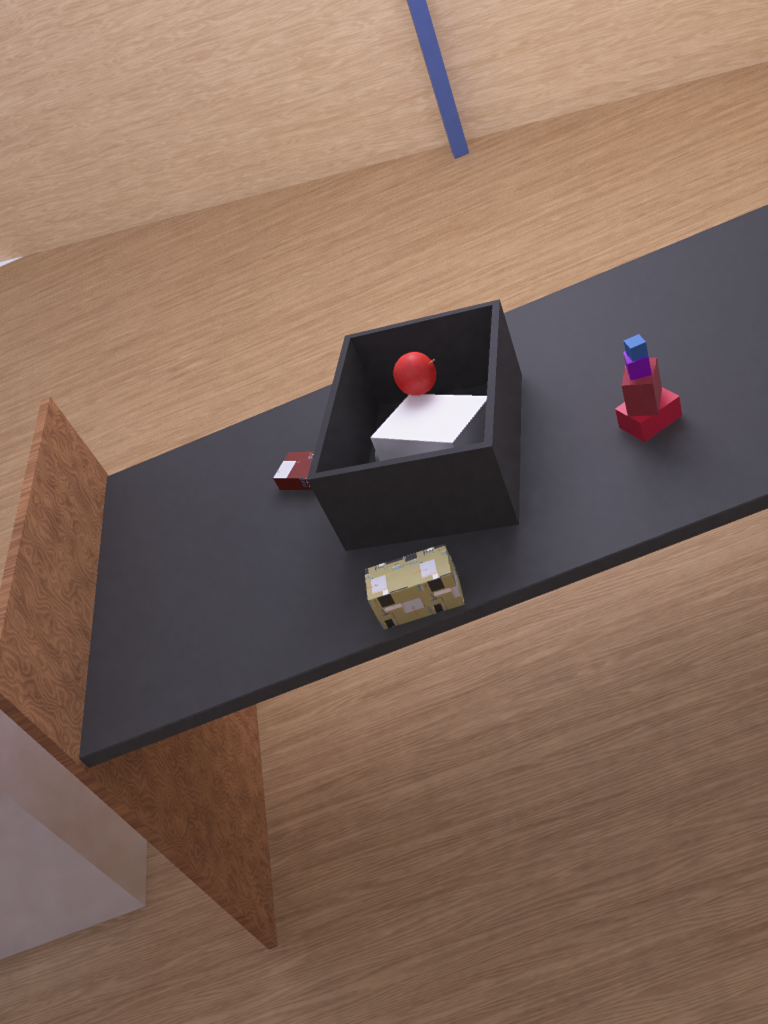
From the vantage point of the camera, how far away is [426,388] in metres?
1.535

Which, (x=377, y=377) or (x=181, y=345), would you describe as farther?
(x=181, y=345)

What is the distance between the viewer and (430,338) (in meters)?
1.644

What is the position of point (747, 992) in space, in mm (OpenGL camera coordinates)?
(622, -822, -1516)

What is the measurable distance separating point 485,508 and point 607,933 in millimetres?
874

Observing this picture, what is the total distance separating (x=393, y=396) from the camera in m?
1.751

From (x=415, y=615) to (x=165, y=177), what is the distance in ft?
14.516

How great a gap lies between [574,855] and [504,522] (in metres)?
0.790

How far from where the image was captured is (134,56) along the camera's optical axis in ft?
14.993

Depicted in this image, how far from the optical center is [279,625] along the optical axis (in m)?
1.436

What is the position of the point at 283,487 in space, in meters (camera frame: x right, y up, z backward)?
(-0.191, 0.047, -1.683)

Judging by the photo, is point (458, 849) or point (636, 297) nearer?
point (636, 297)

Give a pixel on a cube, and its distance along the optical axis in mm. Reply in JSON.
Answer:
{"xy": [635, 347], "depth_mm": 1363}

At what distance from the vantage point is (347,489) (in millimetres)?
1403

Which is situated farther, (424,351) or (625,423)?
(424,351)

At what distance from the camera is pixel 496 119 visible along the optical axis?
4434mm

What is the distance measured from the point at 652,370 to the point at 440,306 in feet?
7.060

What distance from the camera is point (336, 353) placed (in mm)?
3480
